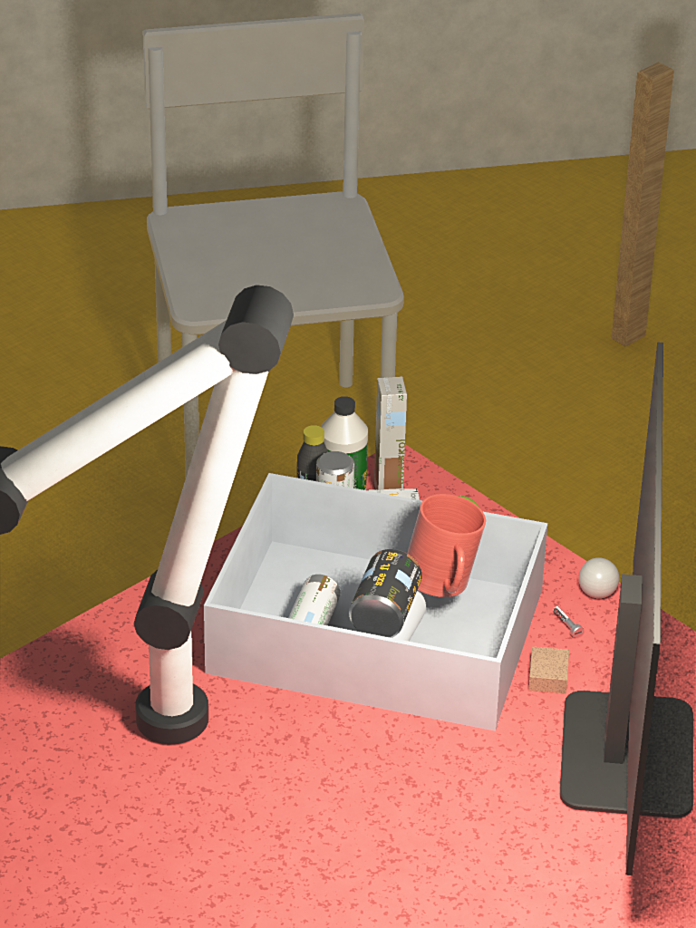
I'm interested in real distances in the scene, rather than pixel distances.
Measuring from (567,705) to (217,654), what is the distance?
47.1cm

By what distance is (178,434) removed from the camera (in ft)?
17.159

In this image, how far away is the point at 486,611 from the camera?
356.5 centimetres

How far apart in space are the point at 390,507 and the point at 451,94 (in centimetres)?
255.7

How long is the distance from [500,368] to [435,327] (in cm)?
20.1

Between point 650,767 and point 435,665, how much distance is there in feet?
1.003

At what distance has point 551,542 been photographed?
3.694m

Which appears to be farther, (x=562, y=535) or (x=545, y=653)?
(x=562, y=535)

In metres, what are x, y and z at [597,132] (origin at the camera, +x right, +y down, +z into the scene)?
(0.593, -0.787, 6.108)

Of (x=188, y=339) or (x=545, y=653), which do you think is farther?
(x=188, y=339)

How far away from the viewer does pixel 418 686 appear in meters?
3.367

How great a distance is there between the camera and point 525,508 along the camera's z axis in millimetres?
5056

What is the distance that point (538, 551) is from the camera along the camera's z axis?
3492mm

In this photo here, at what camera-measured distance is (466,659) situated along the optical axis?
10.882 feet

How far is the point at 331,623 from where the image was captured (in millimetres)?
3538

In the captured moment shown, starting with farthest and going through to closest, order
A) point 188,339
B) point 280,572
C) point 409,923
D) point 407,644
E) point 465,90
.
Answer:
point 465,90 → point 188,339 → point 280,572 → point 407,644 → point 409,923

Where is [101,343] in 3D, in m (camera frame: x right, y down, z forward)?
(-0.527, -0.256, 5.484)
